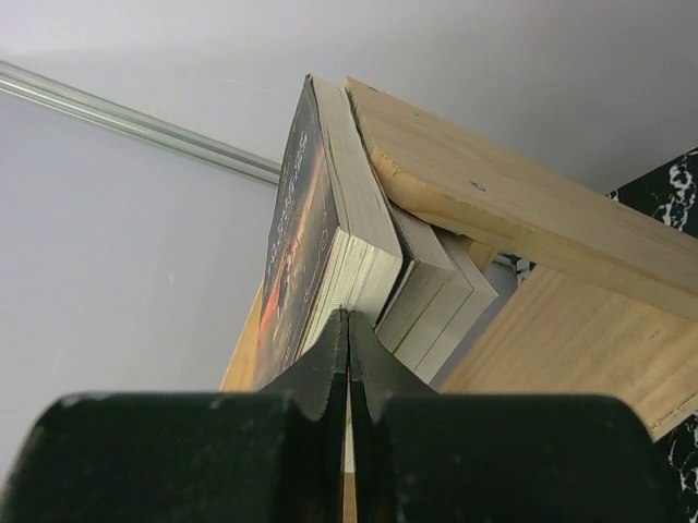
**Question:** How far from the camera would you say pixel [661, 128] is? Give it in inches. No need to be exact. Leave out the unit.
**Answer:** 21

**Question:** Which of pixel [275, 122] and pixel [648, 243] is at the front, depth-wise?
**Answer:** pixel [648, 243]

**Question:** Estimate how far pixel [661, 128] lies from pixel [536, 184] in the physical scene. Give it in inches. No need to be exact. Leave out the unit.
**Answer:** 15

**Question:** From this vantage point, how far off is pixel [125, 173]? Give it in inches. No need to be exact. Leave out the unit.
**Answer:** 24

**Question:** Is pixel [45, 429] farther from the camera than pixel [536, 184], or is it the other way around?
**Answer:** pixel [536, 184]

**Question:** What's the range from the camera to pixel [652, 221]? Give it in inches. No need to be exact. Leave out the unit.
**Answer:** 14

